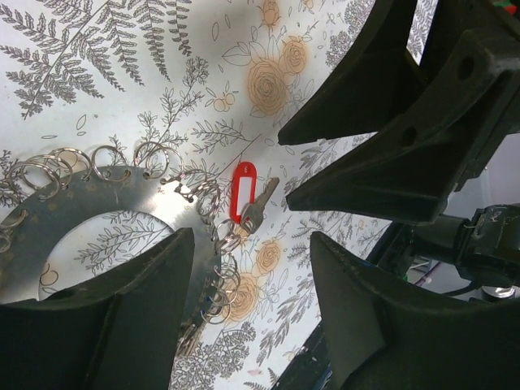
Quick question, how long is the red tag @ column 244, row 178? No need to be exact. Reply in plain English. 5 cm or so.
